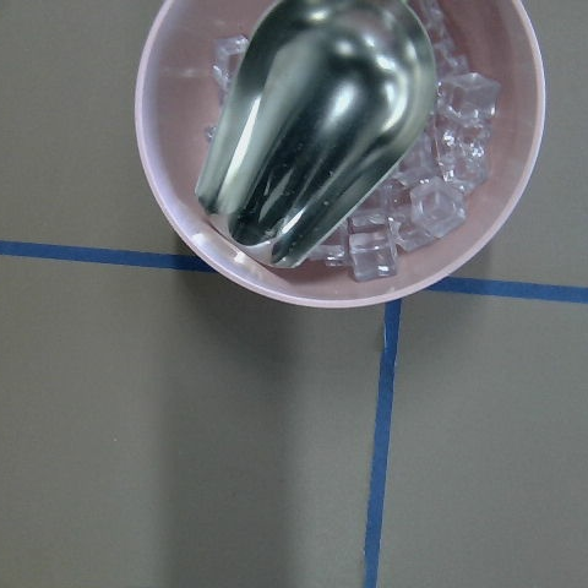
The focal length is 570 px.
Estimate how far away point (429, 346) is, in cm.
36.5
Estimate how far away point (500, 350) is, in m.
0.361
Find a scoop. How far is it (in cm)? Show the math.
Pixel: (330, 101)
Endpoints: (231, 89), (398, 160)
Size in the image = sqrt((398 - 231)^2 + (160 - 89)^2) = 181 px
True size ≈ 9.3 cm
Distance from the camera = focal length * true size / size in the image = 570 * 9.3 / 181 = 29.3 cm
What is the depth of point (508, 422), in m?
0.360
